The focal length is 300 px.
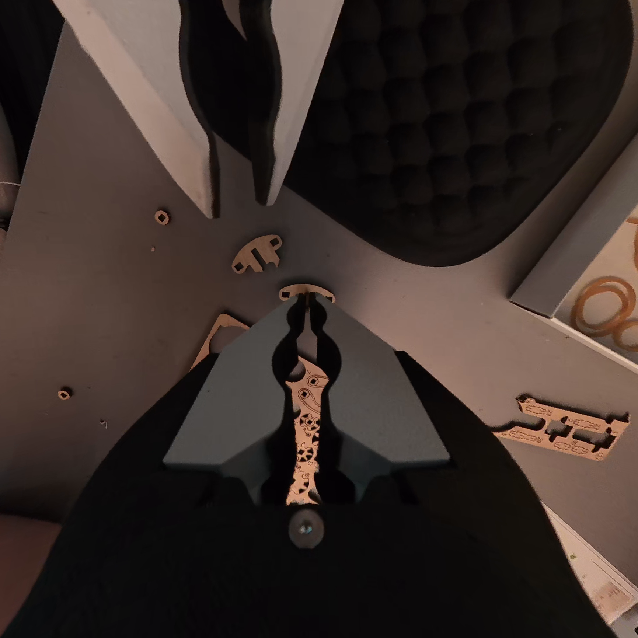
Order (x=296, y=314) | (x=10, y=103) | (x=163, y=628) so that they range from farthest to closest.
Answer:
1. (x=10, y=103)
2. (x=296, y=314)
3. (x=163, y=628)

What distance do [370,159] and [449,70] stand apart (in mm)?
43

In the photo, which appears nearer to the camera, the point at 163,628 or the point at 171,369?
the point at 163,628

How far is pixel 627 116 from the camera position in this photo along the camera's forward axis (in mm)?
138

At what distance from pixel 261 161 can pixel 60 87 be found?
12.7 centimetres

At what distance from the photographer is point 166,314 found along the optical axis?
0.564 ft

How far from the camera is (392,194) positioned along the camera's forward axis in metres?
0.133

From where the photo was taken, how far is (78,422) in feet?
0.644

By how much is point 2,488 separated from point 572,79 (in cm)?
41.4

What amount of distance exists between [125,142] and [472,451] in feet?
0.626

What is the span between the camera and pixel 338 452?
0.233 feet

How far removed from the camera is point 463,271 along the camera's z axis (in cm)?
16.1

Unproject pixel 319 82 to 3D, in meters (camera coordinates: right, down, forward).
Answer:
(0.000, -0.096, 0.121)

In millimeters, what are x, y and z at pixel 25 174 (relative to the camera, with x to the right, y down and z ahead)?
(-151, -74, 150)

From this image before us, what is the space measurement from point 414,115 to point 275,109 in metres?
0.072

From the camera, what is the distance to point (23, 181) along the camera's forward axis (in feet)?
0.494

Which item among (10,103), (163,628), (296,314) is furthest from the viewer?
(10,103)

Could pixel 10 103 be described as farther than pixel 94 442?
Yes

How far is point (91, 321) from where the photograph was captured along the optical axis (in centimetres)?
17.4

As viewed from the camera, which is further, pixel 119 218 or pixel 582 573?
pixel 582 573

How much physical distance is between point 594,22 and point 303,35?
0.394ft

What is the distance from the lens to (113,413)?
0.194 meters

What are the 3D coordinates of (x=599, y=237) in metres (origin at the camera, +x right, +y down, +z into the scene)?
(0.118, -0.034, 0.129)
